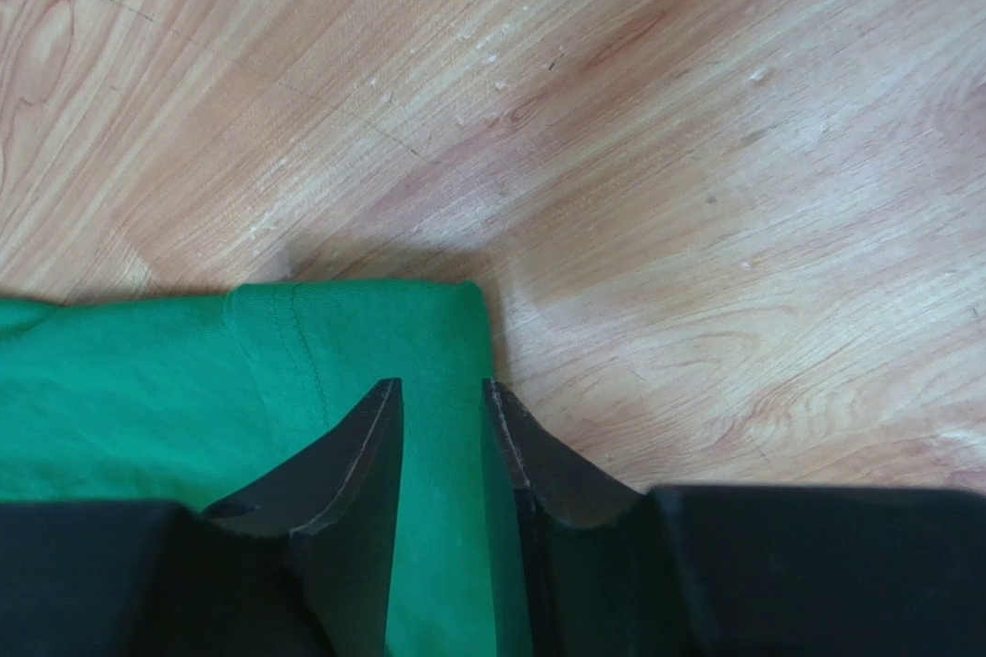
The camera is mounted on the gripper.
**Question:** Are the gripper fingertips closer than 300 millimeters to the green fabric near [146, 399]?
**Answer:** Yes

